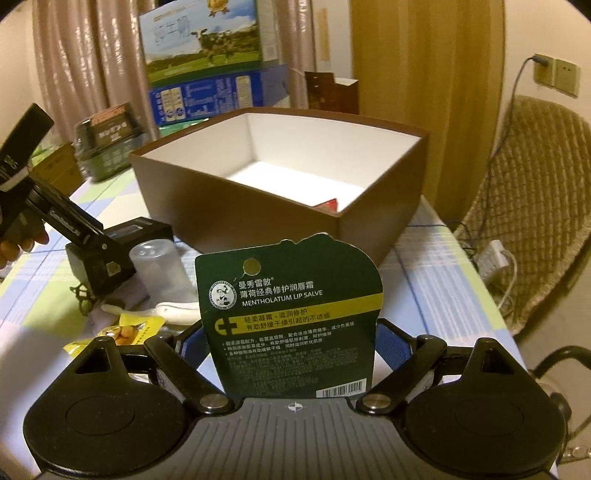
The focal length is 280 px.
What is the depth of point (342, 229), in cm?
16.8
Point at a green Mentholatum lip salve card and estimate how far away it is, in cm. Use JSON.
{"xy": [290, 314], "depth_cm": 11.0}
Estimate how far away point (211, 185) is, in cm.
22.9
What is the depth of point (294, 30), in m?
1.058
